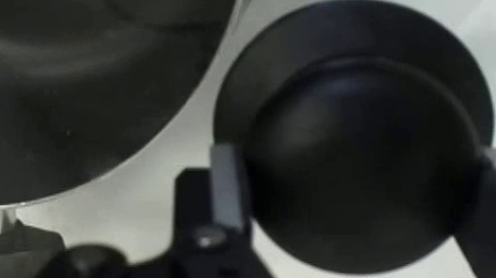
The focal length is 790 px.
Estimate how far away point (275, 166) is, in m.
0.16
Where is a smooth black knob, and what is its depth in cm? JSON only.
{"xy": [355, 97], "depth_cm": 15.6}
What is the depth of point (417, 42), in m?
0.17
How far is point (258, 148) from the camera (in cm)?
16.2
